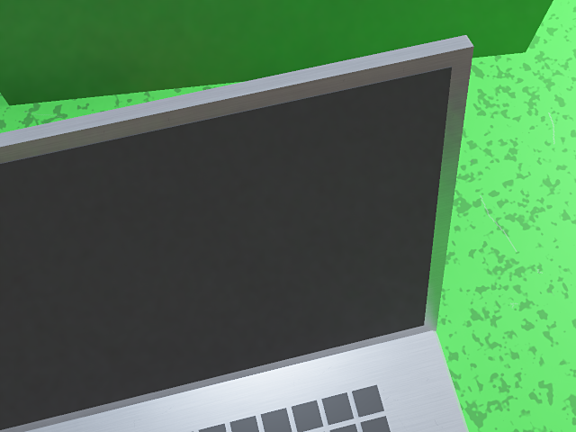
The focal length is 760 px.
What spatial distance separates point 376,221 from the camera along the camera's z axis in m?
0.383

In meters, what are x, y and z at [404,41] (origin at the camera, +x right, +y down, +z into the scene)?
(0.082, -0.122, 0.532)

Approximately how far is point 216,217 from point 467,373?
0.217m

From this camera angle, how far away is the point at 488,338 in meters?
0.488

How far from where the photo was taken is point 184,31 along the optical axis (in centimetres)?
49.0

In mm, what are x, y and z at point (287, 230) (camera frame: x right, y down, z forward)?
(0, 7, 372)

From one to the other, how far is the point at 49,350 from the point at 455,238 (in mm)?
270

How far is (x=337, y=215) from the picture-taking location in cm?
37.3

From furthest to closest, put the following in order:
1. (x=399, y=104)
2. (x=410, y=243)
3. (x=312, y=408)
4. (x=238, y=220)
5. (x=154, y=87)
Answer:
(x=154, y=87) > (x=312, y=408) > (x=410, y=243) > (x=238, y=220) > (x=399, y=104)

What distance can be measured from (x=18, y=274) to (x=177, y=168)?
9.4 centimetres

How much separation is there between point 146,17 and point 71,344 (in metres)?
0.205

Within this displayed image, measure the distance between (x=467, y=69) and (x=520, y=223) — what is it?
0.221 metres

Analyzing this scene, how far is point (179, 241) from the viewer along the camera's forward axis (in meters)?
0.360

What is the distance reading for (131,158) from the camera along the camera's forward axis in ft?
1.034

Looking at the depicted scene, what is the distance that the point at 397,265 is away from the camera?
0.416 meters

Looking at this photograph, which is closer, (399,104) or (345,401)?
(399,104)

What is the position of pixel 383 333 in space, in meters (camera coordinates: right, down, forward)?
(0.059, 0.072, 0.465)

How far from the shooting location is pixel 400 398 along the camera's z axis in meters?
0.462

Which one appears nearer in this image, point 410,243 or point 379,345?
point 410,243

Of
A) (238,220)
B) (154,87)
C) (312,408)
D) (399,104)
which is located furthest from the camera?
(154,87)

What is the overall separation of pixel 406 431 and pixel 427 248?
4.71 inches

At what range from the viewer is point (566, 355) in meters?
0.484
